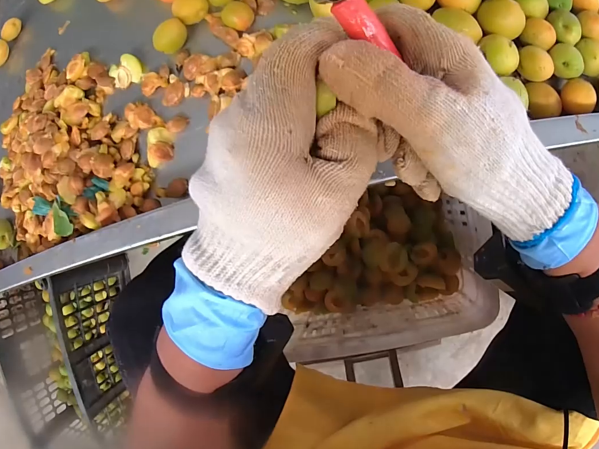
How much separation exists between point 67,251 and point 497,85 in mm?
390

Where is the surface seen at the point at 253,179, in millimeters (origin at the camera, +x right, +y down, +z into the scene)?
(-20, -19, 147)

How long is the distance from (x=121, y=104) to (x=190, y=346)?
0.311 m

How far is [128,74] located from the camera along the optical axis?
1.144ft

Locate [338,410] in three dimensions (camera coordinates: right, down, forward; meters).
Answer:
(0.039, 0.202, 0.344)

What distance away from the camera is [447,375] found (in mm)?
716

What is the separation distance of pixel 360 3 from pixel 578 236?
0.161 meters

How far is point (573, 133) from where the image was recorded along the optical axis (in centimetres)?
23.4

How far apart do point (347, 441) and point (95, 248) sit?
0.310 meters

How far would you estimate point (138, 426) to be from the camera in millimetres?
212

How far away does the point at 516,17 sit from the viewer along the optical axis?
0.252m

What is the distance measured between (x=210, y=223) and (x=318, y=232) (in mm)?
53

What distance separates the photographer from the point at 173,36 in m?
0.316

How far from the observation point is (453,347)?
2.313 feet

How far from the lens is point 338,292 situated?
1.969ft

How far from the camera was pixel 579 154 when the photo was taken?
65.4 cm

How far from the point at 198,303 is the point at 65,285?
62.0 centimetres

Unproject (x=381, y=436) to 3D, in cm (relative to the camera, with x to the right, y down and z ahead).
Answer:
(7.5, 20.2, 28.7)
